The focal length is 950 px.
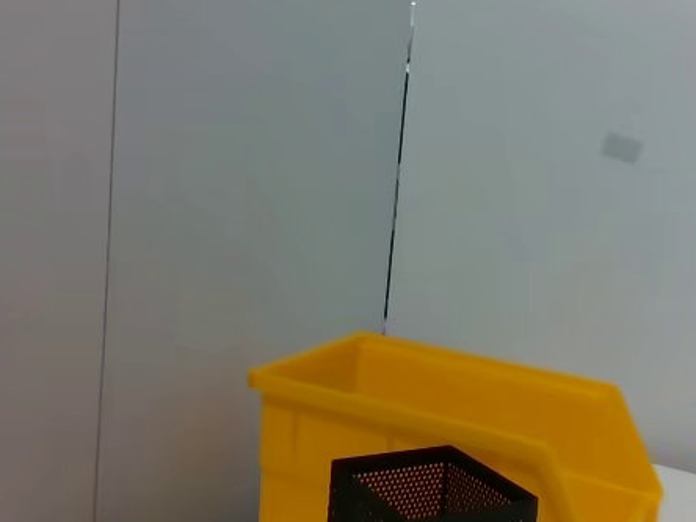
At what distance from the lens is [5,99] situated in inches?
18.17

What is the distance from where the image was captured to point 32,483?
1.695 ft

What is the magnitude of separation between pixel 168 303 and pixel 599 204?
405 mm

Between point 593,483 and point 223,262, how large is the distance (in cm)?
27.6

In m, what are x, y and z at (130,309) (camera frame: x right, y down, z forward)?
(-0.129, 0.029, 0.566)

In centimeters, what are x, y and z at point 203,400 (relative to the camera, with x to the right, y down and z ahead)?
(-9.8, 9.4, 64.7)

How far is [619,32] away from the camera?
0.797 m

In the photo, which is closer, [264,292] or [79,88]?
[79,88]

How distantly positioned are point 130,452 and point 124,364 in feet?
0.192

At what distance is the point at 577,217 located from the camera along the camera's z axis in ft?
2.731

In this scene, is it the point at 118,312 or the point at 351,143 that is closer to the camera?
the point at 118,312

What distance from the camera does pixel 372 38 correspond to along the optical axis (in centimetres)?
79.9

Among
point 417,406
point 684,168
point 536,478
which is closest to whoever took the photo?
point 536,478

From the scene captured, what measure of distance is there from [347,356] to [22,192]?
0.835ft

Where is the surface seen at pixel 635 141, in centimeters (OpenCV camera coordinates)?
(24.1, -10.0, 80.5)

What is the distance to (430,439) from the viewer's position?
19.88 inches

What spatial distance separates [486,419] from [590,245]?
0.875 ft

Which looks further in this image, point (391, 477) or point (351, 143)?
point (351, 143)

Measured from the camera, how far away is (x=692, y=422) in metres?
0.822

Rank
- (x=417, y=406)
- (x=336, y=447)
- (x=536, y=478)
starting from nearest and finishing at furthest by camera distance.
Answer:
(x=536, y=478) < (x=336, y=447) < (x=417, y=406)

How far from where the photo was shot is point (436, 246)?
34.82 inches

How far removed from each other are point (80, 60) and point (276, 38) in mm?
195

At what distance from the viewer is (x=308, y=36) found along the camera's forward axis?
703 millimetres
